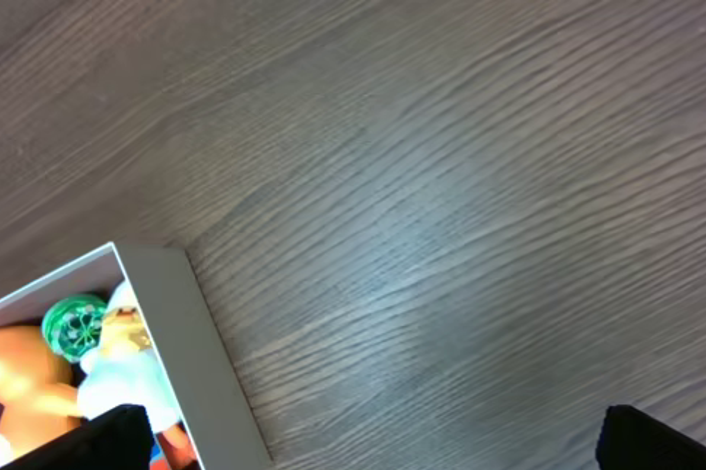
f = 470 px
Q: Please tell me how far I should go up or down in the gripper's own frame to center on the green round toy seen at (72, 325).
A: down by 0.132 m
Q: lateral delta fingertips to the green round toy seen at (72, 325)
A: left by 0.238 m
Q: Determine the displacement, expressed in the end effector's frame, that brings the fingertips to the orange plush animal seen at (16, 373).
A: left by 0.271 m, down by 0.158 m and forward by 0.217 m
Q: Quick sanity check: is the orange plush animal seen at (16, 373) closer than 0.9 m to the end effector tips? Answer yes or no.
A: yes
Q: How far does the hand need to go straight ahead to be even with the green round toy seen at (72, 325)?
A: about 0.246 m
